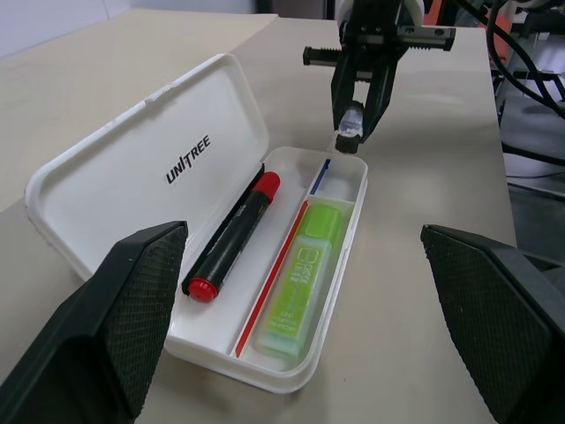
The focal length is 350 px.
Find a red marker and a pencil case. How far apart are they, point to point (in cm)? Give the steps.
Red marker: at (231, 235), depth ≈ 22.3 cm
Pencil case: at (132, 177), depth ≈ 17.6 cm
Difference across the image ≈ 5.4 cm
Depth difference = 22.3 − 17.6 = 4.7 cm
Distance = √(difference across the image² + depth difference²) = √(5.4² + 4.7²) = 7.2 cm
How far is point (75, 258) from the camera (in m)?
0.149
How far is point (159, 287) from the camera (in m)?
0.082
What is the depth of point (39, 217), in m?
0.137
